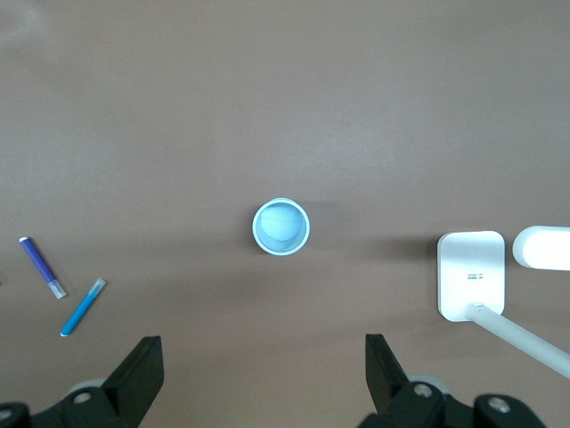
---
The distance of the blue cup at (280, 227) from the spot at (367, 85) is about 298 mm.
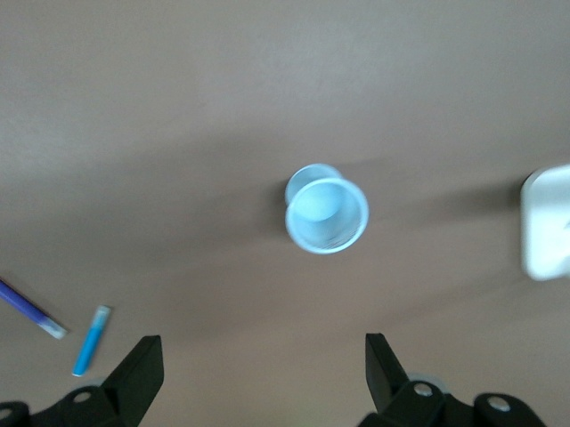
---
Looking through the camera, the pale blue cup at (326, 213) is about 482 mm away.
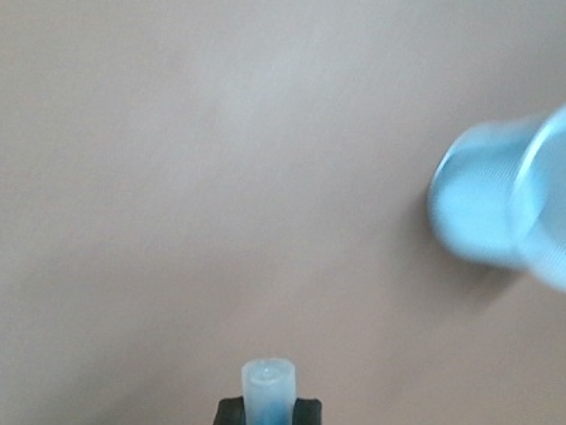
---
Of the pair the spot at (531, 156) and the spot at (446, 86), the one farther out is the spot at (446, 86).
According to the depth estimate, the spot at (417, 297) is 358 mm from the camera.
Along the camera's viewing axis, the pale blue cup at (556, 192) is 339 mm out.
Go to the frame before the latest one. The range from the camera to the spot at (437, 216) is 494 mm.
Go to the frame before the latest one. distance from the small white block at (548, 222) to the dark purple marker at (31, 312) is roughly 766 mm
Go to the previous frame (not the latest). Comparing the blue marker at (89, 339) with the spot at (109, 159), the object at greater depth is the blue marker at (89, 339).
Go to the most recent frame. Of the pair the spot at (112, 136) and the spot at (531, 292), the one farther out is the spot at (531, 292).
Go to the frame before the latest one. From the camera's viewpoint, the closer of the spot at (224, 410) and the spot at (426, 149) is the spot at (426, 149).
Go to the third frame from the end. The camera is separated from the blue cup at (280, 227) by 637 mm.
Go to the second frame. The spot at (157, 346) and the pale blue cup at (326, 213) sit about 360 mm from each other.
